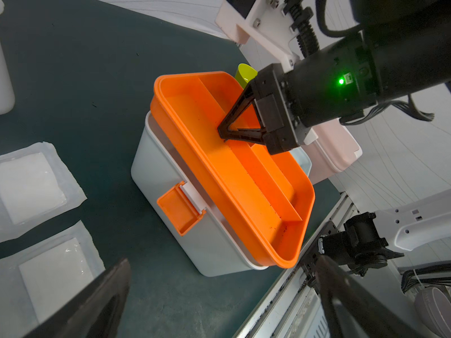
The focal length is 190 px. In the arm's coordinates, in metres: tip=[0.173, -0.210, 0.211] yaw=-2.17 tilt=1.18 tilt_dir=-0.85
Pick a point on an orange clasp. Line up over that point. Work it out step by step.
Orange clasp: at (180, 210)
Spot straight below the gripper: (137, 298)
Error right in the picture ≈ 0.005 m
Error up in the picture ≈ 0.066 m
Picture right, in the arm's axes = (cos(yaw), sin(yaw)) = (cos(-2.17), sin(-2.17)) = (-0.564, -0.826)
Picture up, in the arm's axes = (-sin(yaw), cos(yaw)) = (0.826, -0.564)
Move = error right × picture right + error up × picture up = 0.005 × (-0.564, -0.826) + 0.066 × (0.826, -0.564) = (0.052, -0.041) m
New position = tip + move = (0.173, -0.210) + (0.052, -0.041) = (0.225, -0.251) m
Distance to move = √(0.052² + (-0.041)²) = 0.066 m
Lined up already (within 0.02 m)? 0.066 ≥ 0.02, so no
